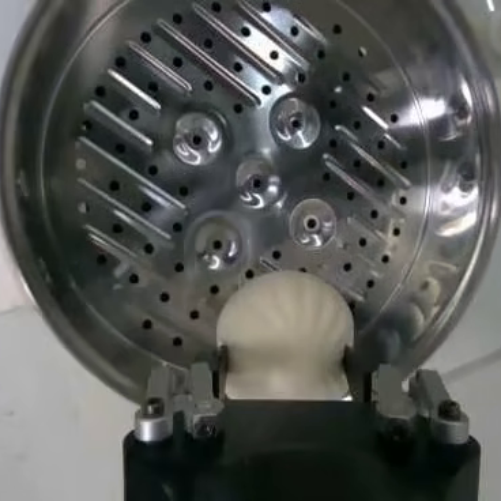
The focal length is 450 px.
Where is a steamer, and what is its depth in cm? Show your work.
Position in the image: (71, 164)
Edges: (2, 200), (498, 200)
Span in pixels = 498 - 2 = 496 px
True span ≈ 29.5 cm
Distance from the camera = focal length × true span / span in pixels = 450 × 29.5 / 496 = 26.8 cm
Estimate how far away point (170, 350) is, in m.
0.321
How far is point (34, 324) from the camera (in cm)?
43.4
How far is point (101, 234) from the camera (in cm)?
29.8
